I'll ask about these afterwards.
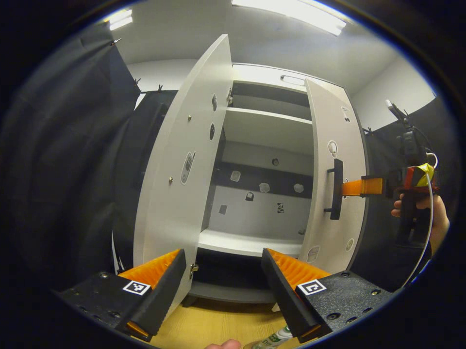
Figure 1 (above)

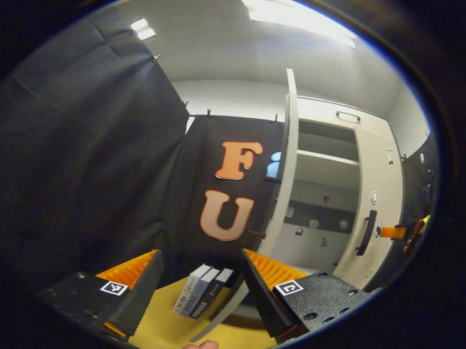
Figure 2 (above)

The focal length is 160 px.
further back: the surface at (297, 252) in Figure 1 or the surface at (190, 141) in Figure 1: surface at (297, 252) in Figure 1
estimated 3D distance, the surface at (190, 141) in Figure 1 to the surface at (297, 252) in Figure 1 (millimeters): 445
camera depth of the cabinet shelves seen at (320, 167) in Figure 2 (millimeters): 539
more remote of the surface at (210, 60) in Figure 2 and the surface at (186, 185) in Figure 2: surface at (210, 60) in Figure 2
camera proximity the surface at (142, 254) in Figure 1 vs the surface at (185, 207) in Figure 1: surface at (142, 254) in Figure 1
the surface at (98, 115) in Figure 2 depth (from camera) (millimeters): 336
